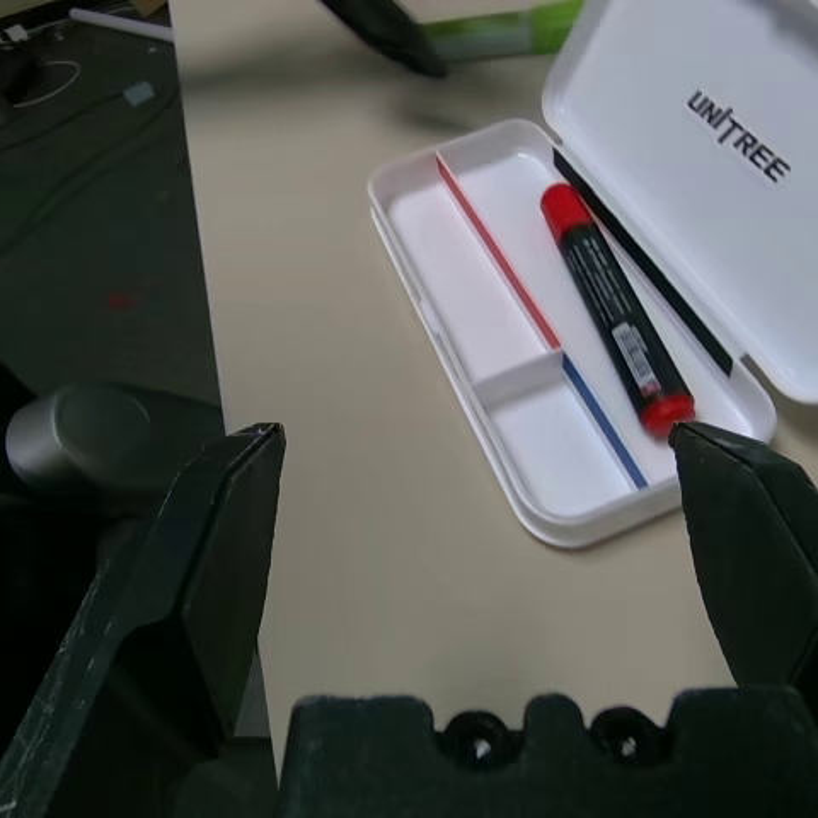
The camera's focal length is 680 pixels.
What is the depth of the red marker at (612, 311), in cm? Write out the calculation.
True span ≈ 1.6 cm
Opposite edges: (595, 321), (636, 299)
Span in the image = √((636 - 595)² + (321 - 299)²) = 47 px
Depth = focal length × true span / span in the image = 680 × 1.6 / 47 = 23.1 cm
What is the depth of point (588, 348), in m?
0.24
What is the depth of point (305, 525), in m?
0.23
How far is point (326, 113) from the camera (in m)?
0.38
